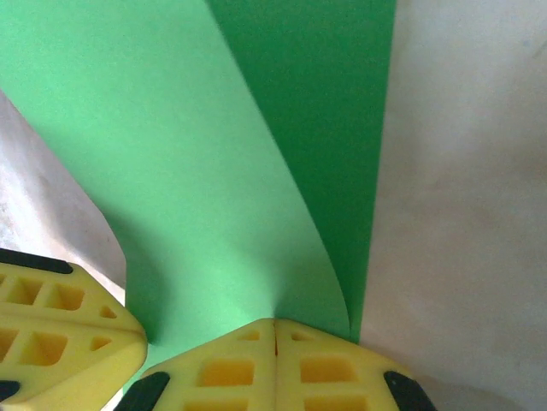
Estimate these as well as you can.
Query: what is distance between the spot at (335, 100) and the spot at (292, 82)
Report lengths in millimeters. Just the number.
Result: 10
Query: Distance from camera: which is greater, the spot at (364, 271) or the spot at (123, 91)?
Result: spot at (123, 91)
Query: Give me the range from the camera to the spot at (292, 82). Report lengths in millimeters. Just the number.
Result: 65
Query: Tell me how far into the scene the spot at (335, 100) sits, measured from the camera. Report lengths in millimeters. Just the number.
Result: 61
